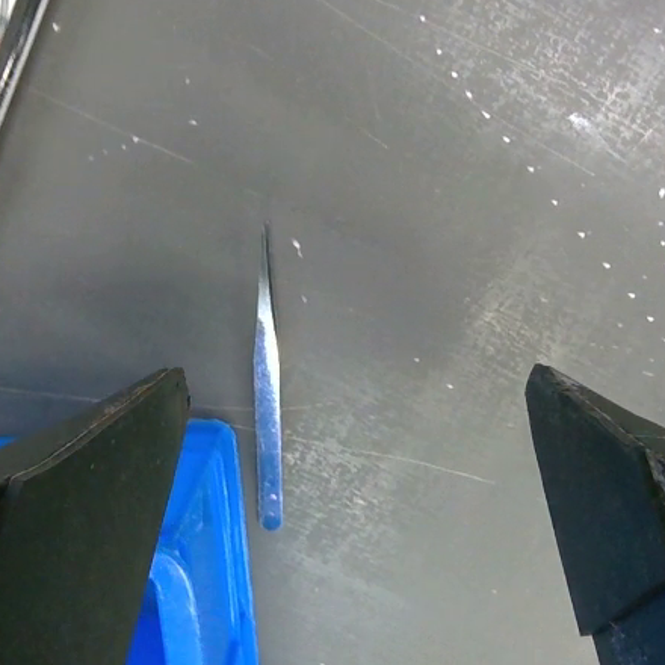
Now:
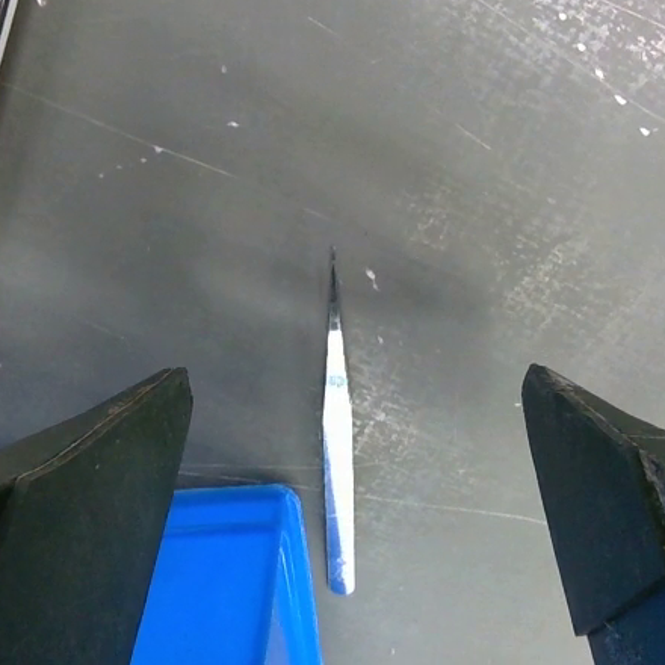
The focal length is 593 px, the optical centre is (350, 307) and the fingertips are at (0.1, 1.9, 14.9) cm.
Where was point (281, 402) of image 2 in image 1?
[222, 350]
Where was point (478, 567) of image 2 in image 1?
[390, 509]
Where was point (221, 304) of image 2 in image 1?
[178, 264]
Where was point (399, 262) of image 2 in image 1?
[319, 234]
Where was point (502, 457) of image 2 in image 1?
[407, 405]
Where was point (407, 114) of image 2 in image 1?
[325, 119]
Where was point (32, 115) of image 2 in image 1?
[42, 111]
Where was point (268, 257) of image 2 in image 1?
[216, 227]
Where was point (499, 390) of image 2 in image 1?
[403, 346]
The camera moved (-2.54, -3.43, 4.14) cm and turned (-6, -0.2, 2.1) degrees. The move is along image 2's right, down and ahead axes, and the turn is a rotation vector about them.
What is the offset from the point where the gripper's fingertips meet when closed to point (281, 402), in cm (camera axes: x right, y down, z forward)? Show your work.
Match in image 1: (222, 350)
Lens distortion: small
Corrected for the turn = (222, 350) rotated by (6, 0.2, -2.1) degrees = (225, 292)
Parallax in y = 292 - 402 = -110 px
Pixels from centre = 292 - 307 = -15 px
Depth = (focal length · move down - pixels from centre · move ahead) / parallax = (593 · (-3.43) - (-15) · 4.14) / (-110) = (-2033.99 - (-62.1)) / (-110) = -1971.89 / (-110) = 17.9 cm
Right of the camera = (x - centre x) · depth / focal length = (281 - 350) · 17.9 / 593 = -2.1 cm
Down from the camera = (y - centre y) · depth / focal length = (402 - 307) · 17.9 / 593 = 2.9 cm
From the fingertips = (right, down, depth) - fingertips = (-2.1, 2.9, 17.9) - (0.1, 1.9, 14.9) = (-2.2, 1.0, 3.0) cm
Between the fingers? no
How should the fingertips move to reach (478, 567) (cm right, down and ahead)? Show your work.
Match in image 1: (390, 509)
Lens distortion: small
Corrected for the turn = (390, 509) rotated by (6, 0.2, -2.1) degrees = (397, 440)
Parallax in y = 440 - 567 = -127 px
Pixels from centre = 440 - 307 = 133 px
Depth = (focal length · move down - pixels from centre · move ahead) / parallax = (593 · (-3.43) - 133 · 4.14) / (-127) = (-2033.99 - 550.62) / (-127) = -2584.61 / (-127) = 20.4 cm
Right of the camera = (x - centre x) · depth / focal length = (478 - 350) · 20.4 / 593 = 4.4 cm
Down from the camera = (y - centre y) · depth / focal length = (567 - 307) · 20.4 / 593 = 8.9 cm
From the fingertips = (right, down, depth) - fingertips = (4.4, 8.9, 20.4) - (0.1, 1.9, 14.9) = (4.3, 7.0, 5.5) cm
Between the fingers? no
